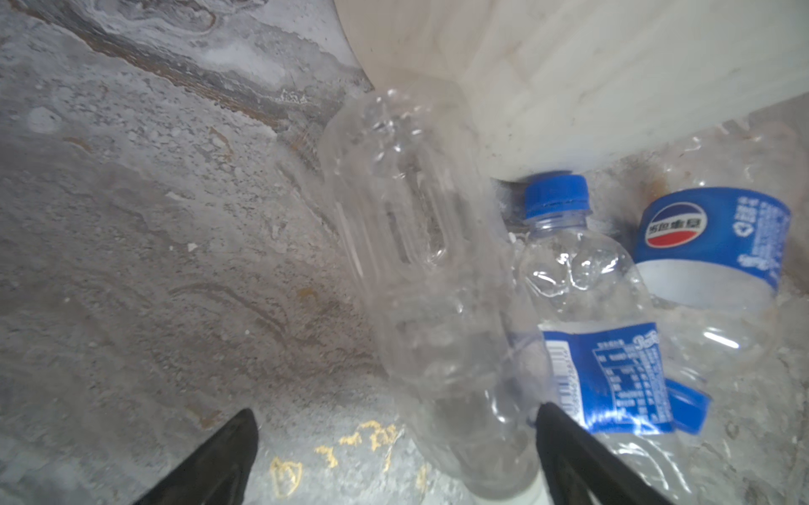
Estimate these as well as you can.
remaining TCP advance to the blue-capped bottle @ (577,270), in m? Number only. 0.063
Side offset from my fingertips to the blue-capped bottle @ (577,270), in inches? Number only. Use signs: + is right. 3.7
